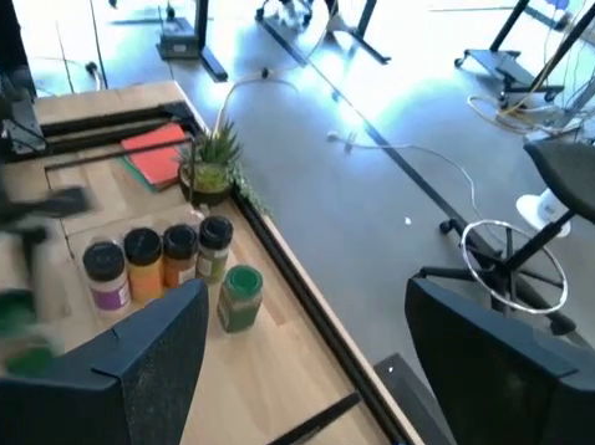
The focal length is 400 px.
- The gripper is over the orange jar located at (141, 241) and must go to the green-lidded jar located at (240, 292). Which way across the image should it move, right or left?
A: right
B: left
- A
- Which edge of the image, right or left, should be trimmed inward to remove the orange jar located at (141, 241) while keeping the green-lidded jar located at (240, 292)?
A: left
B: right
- A
